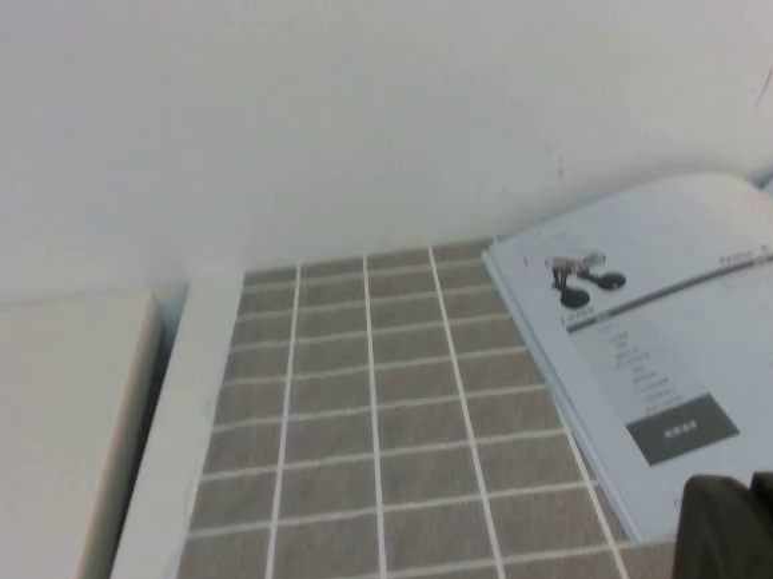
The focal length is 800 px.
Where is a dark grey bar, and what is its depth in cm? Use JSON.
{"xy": [698, 423], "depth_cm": 38.8}
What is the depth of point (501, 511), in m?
0.370
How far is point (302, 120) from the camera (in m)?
0.546
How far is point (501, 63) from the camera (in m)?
0.544
